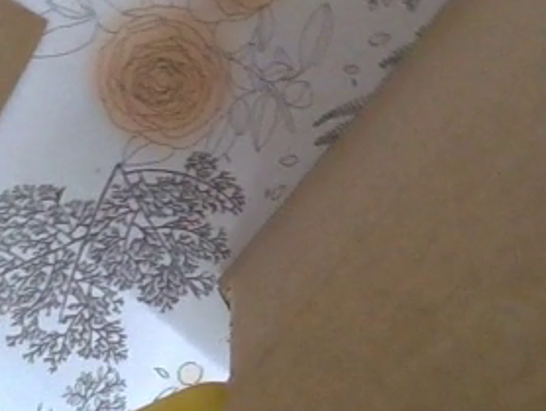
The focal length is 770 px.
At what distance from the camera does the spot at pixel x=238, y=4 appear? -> Somewhere near 22.9 centimetres.
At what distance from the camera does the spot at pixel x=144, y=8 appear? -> Somewhere near 22.3 centimetres.
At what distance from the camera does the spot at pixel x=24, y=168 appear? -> Somewhere near 22.0 centimetres.
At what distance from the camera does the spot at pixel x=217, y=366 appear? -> Somewhere near 24.0 centimetres.
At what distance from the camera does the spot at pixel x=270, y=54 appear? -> Somewhere near 23.3 centimetres.
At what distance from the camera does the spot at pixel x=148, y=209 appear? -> Somewhere near 23.0 centimetres.
